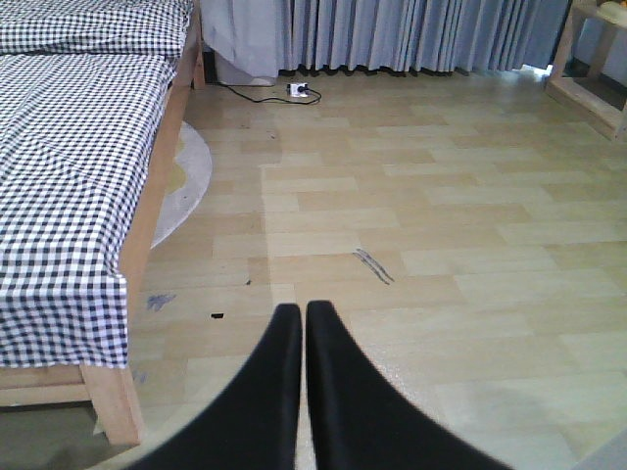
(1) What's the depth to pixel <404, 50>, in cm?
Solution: 296.3 centimetres
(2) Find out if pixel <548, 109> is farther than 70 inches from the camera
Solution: yes
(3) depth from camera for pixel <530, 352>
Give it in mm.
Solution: 1306 millimetres
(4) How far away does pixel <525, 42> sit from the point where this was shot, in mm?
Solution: 3012 millimetres
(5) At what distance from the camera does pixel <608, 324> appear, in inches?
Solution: 54.9 inches
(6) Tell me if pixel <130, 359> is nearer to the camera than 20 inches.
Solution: no
